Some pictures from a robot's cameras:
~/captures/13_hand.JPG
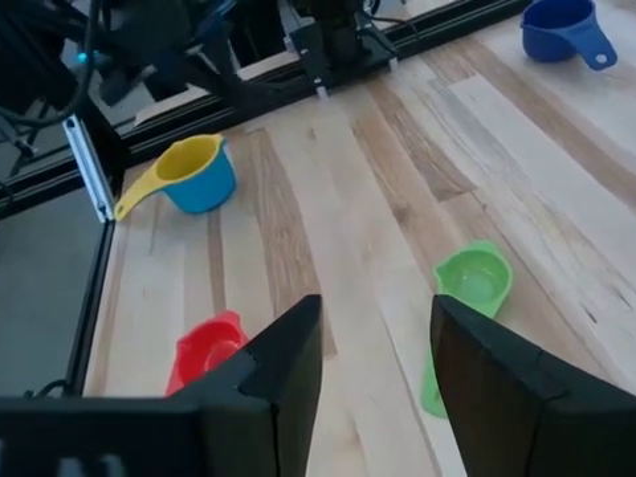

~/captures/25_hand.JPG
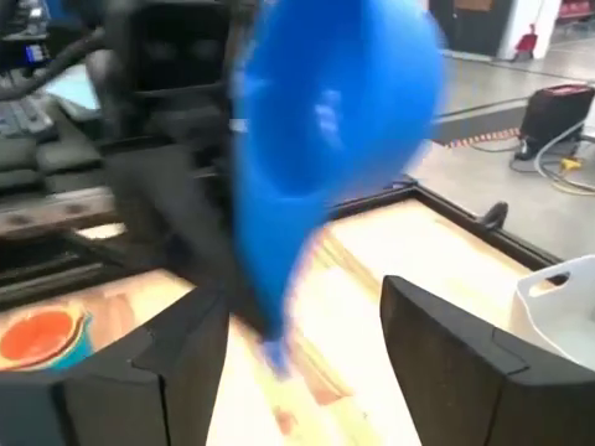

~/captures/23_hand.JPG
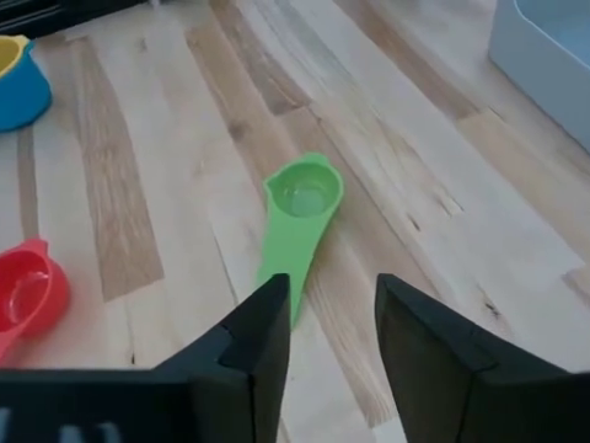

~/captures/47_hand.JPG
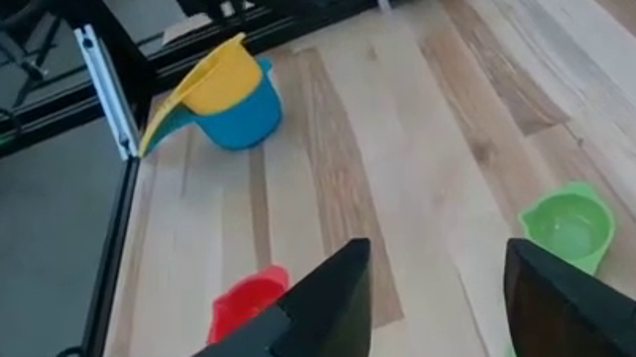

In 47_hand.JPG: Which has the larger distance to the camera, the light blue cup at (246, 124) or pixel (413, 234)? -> light blue cup at (246, 124)
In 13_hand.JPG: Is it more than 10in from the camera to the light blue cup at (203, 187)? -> yes
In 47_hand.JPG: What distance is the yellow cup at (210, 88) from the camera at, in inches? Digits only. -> 18.9
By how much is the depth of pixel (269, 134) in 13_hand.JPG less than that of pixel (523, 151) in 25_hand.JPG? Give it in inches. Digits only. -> 99.8
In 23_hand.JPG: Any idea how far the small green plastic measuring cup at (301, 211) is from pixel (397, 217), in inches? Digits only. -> 2.8
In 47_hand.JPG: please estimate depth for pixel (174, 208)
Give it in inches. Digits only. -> 19.7
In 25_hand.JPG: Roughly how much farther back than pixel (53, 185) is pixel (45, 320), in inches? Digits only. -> 9.5
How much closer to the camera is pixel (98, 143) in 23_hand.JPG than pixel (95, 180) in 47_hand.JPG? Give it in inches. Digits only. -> 73.4
